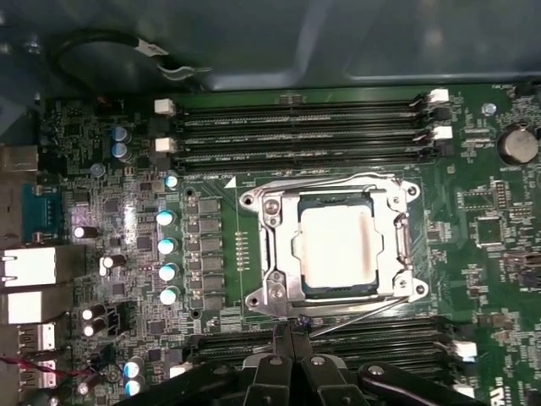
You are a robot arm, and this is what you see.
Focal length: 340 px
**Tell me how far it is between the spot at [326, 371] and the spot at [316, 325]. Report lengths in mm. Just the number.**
83

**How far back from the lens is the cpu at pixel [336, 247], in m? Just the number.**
0.183

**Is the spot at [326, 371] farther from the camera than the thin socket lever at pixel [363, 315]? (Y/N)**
N.

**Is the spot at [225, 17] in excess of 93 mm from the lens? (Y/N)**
Y.

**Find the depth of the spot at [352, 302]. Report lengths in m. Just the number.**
0.187

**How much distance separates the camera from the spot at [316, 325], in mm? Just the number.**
185

